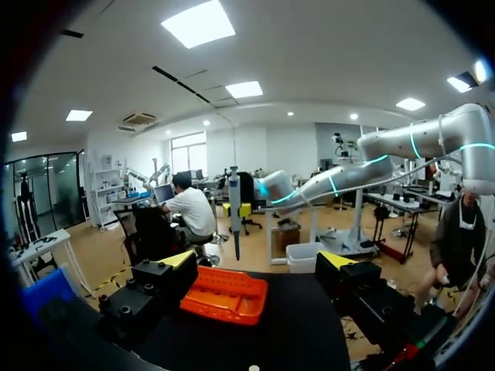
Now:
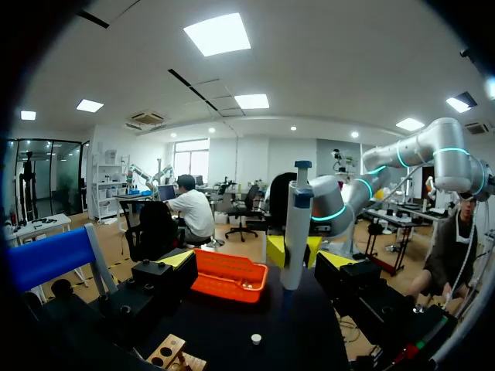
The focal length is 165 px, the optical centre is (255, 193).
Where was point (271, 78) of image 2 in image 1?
[262, 64]
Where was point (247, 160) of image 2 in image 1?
[246, 150]
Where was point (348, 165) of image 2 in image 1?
[350, 148]
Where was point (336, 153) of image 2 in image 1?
[337, 137]
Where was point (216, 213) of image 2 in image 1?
[218, 207]
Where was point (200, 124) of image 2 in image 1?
[194, 117]
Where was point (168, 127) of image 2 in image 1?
[162, 125]
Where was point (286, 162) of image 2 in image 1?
[286, 149]
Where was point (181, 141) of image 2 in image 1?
[177, 137]
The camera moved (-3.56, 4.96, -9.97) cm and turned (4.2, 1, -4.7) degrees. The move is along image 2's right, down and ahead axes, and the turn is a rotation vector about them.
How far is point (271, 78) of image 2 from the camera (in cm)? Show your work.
In image 1: (262, 64)
Lens distortion: too large to triangulate
Depth: about 203.5 cm
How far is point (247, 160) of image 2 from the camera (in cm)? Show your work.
In image 1: (246, 150)
Lens distortion: small
Without the rotation = (246, 150) rotated by (-4.2, -1, 4.7) degrees = (246, 162)
Disparity in y = 162 - 160 = 2 px, too small to triangulate
Depth: about 528.4 cm
